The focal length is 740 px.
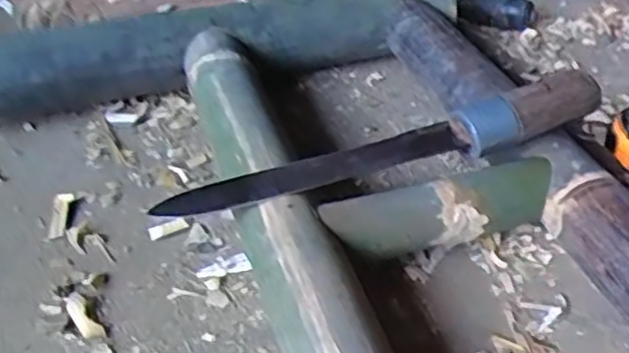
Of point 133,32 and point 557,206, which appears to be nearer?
point 557,206

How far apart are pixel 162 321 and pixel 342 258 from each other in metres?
0.134

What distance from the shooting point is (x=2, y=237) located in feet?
1.887

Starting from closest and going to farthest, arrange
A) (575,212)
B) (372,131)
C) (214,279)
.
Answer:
(575,212), (214,279), (372,131)

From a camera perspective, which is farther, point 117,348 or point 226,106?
point 226,106

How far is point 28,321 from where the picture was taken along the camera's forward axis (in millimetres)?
498

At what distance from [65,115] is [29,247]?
0.176 m

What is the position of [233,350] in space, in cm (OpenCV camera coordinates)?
(-5.0, 10.9, 46.5)

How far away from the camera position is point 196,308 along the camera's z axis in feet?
1.633

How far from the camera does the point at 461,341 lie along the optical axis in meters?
0.459

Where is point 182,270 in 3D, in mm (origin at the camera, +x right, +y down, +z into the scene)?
(-93, 66, 529)

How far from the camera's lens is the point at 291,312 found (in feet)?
1.357

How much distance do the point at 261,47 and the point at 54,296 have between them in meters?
0.297

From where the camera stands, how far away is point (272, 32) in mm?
693

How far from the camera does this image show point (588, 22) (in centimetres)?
77.0

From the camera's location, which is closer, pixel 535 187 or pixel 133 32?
pixel 535 187

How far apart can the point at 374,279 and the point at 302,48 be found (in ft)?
0.893

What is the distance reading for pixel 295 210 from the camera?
0.469 m

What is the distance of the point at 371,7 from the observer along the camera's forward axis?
27.46 inches

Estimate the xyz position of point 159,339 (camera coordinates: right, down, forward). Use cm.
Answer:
(-9.8, 10.4, 47.9)

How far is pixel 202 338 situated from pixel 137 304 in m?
0.059

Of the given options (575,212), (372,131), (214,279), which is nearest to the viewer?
(575,212)

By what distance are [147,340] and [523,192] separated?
0.263 m
